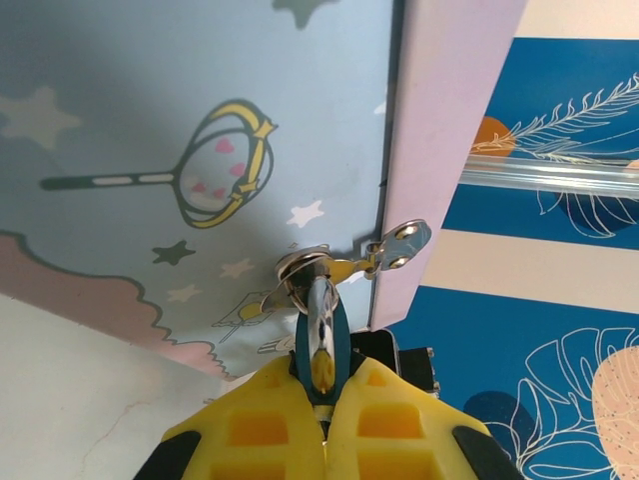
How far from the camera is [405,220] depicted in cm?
8.6

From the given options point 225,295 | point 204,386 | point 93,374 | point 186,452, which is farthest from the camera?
point 204,386

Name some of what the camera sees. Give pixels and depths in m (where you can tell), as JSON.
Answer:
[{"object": "padlock", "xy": [335, 335]}, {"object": "tin", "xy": [180, 120], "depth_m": 0.048}]

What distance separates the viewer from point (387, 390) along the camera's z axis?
7.6 centimetres

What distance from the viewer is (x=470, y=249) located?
0.688 metres

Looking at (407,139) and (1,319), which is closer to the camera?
(407,139)

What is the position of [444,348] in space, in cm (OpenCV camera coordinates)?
(20.0, 17.5, 62.7)

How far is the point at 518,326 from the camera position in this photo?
2.069 feet

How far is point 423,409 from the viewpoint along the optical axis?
69 mm

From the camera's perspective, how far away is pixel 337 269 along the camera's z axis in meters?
0.091

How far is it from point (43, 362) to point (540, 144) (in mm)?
738

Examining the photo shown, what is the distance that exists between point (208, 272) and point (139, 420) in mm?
168

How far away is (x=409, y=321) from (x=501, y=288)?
166mm

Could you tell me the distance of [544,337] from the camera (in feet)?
2.034

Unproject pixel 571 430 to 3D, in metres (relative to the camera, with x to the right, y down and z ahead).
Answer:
(0.367, 0.278, 0.566)

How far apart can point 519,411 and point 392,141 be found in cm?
65.1

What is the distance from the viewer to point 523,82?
1.810ft

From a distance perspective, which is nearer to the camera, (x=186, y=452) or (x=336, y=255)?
(x=186, y=452)
